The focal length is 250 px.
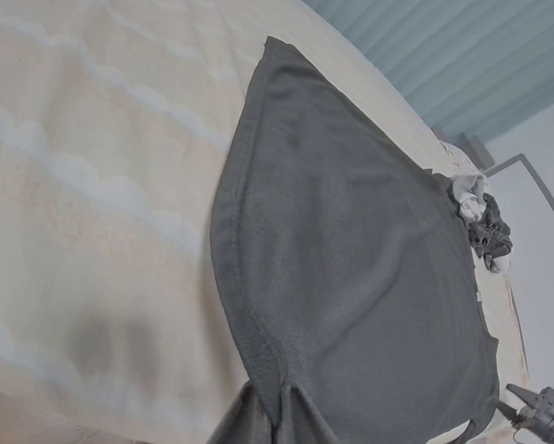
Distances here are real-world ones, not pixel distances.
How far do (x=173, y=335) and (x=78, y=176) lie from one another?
0.270 feet

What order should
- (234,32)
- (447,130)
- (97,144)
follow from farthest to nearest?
(447,130) → (234,32) → (97,144)

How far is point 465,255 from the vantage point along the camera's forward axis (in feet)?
1.362

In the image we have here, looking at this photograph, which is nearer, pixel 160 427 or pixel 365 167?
pixel 160 427

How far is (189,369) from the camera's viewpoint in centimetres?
8.6

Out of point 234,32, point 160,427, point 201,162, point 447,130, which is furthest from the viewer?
point 447,130

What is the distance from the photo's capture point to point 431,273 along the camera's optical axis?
0.260 meters

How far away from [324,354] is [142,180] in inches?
5.23

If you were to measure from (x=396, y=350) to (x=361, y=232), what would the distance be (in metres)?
0.098

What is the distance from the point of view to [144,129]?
12.7cm

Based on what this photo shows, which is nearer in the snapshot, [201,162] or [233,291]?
[233,291]

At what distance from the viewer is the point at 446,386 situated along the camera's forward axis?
18.7cm

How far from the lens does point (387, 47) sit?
1285mm

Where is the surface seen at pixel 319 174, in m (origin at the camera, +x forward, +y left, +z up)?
(0.200, -0.035, 0.039)

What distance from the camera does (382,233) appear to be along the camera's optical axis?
0.221m

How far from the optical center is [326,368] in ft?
0.401

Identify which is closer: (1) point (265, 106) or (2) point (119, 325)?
(2) point (119, 325)

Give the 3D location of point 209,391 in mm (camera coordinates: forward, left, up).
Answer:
(87, 28, -71)

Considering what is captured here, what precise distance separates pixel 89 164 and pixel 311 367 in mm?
151

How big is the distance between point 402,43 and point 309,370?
1.781 metres

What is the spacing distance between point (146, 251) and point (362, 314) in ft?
0.451

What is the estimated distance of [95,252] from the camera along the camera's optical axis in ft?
0.276

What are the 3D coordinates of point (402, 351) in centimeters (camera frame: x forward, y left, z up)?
(16.7, -10.1, -10.0)
